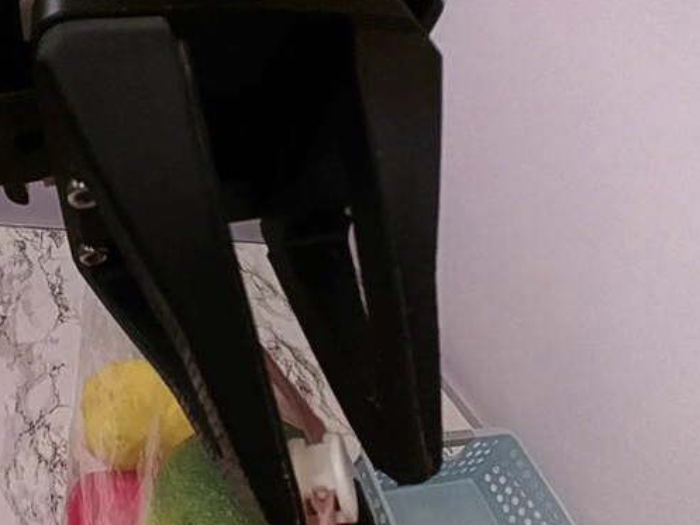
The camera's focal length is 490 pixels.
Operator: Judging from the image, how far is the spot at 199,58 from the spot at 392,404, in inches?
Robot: 2.5 inches.
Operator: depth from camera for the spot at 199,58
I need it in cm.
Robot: 7.2 centimetres.
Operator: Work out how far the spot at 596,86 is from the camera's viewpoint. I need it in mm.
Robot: 539 millimetres.
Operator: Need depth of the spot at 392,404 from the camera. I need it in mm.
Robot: 76 millimetres.
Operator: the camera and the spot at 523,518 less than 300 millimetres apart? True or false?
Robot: False.
